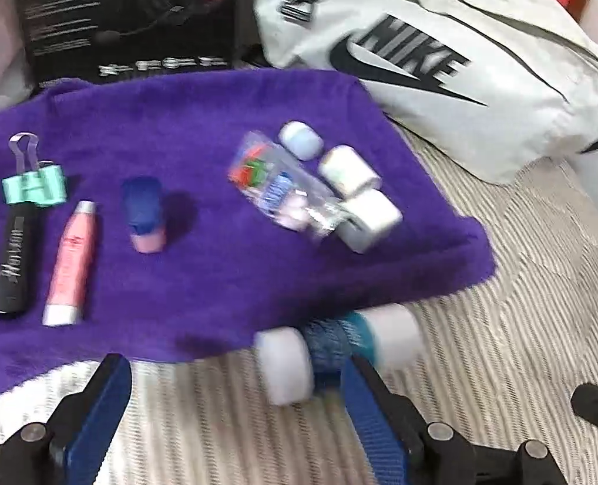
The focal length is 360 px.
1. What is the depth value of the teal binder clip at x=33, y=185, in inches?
~7.5 inches
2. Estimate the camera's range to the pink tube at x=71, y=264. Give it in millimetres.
~168 millimetres
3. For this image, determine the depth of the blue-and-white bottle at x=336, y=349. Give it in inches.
~6.1 inches
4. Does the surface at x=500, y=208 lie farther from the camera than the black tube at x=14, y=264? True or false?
true
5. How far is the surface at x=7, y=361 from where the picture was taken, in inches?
~4.8 inches
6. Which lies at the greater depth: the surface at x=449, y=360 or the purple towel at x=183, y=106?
the purple towel at x=183, y=106
